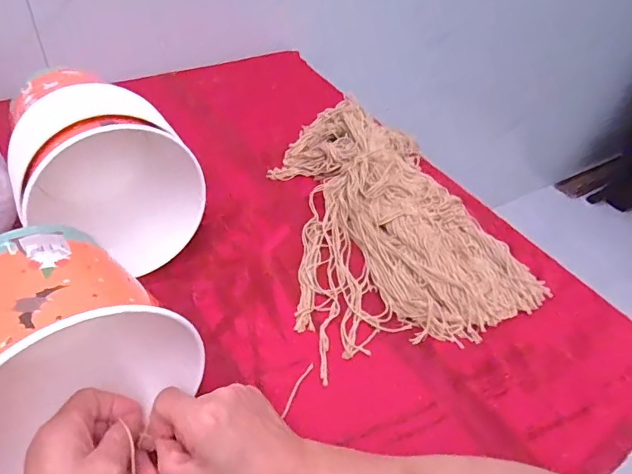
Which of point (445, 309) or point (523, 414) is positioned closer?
point (523, 414)

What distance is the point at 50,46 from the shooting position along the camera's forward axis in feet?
2.362

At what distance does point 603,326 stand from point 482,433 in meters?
0.191

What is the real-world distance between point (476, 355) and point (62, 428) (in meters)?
0.357

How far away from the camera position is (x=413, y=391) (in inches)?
16.60

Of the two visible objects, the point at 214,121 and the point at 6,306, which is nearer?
the point at 6,306

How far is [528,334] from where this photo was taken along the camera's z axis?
18.90 inches

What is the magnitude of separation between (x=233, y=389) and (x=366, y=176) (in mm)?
345

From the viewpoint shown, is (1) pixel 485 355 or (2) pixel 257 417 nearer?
(2) pixel 257 417

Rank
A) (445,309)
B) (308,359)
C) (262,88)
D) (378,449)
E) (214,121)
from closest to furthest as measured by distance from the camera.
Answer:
(378,449), (308,359), (445,309), (214,121), (262,88)

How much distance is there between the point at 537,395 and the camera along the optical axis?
16.94 inches

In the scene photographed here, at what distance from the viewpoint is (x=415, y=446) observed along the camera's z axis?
384mm

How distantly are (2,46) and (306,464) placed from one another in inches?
29.06

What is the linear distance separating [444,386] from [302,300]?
0.154 meters

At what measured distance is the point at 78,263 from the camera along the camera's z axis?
31.0 centimetres

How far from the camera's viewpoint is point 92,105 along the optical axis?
1.484 feet

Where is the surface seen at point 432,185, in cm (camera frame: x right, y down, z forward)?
(14.5, -6.5, 60.1)

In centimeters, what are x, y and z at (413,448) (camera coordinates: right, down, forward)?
(7.8, 17.0, 38.4)

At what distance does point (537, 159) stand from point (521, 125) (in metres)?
0.057

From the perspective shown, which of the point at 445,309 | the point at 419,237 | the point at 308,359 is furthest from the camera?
the point at 419,237

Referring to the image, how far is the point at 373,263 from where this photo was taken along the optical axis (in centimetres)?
51.4

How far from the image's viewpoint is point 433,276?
50.1 cm

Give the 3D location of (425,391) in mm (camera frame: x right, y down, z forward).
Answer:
(96, 137, 422)
